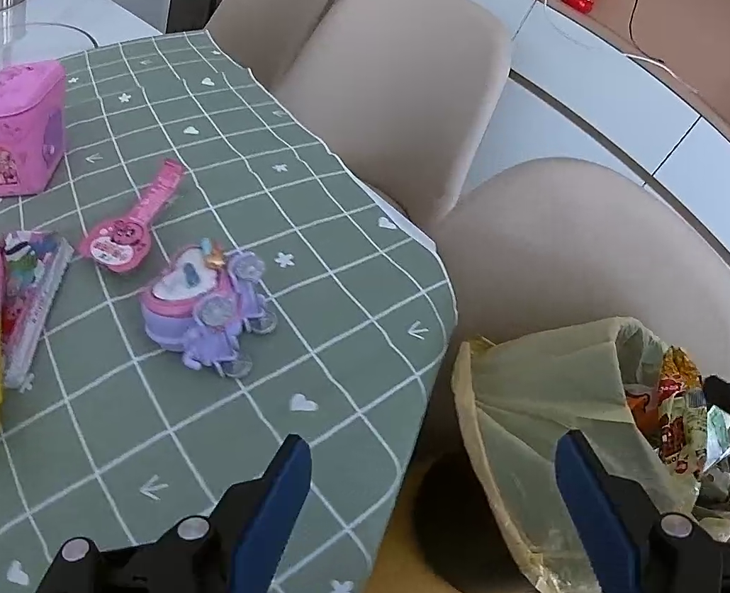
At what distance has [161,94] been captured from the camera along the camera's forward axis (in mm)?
405

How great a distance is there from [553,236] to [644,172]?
0.607 meters

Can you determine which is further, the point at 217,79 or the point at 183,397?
the point at 217,79

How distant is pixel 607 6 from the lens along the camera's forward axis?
2.674 feet

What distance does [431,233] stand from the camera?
0.384 meters

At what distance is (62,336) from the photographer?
0.223 meters

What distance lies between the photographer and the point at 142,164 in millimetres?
332

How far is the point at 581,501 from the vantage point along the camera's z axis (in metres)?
0.083

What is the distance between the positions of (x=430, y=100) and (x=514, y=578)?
2.641 ft

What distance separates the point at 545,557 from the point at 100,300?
0.355 metres

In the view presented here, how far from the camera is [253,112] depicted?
0.421 metres

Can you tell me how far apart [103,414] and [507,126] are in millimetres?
959

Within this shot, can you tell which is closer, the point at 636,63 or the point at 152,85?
the point at 152,85

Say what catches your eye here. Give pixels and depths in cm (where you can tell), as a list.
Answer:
- boxy pink tin (14, 127)
- striped pink packet (35, 301)
- pink toy watch (135, 219): 27.2 cm
- bag (535, 407): 26.5 cm
- soft sage-green cloth (152, 421): 21.2 cm
- purple plastic toy carriage (209, 315): 22.1 cm

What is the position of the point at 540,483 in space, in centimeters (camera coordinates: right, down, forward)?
(11.1, 12.1, 24.6)

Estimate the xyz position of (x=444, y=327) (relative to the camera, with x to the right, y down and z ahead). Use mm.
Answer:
(58, 23, 319)

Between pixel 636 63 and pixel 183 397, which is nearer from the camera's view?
pixel 183 397

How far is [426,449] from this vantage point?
1.495ft
